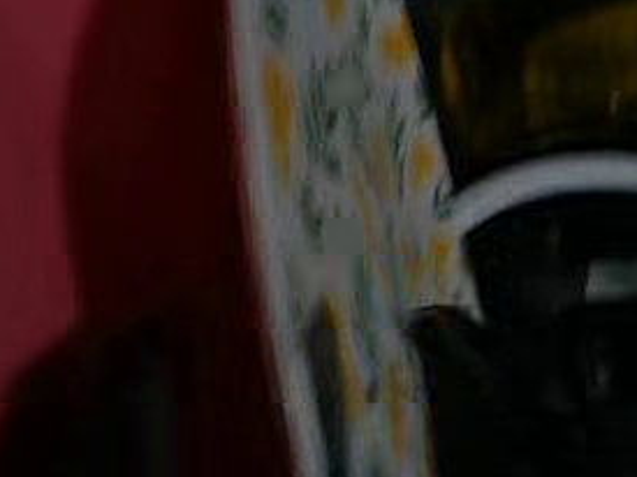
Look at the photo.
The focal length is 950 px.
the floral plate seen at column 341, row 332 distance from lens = 12.7 cm.
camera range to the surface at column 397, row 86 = 21.4 cm.
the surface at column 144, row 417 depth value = 8.6 cm.
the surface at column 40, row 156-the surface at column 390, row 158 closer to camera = The surface at column 40, row 156.
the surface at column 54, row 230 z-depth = 11.3 cm.
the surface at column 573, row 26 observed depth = 36.8 cm.
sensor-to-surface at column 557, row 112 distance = 38.6 cm.
